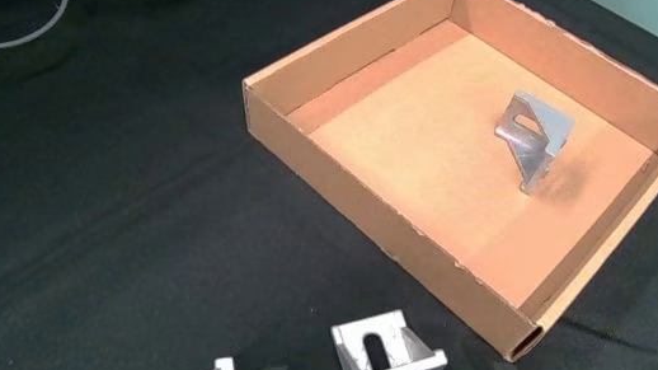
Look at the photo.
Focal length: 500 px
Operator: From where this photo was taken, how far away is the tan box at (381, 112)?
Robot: Roughly 33 cm
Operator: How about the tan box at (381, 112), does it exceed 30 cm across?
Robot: No
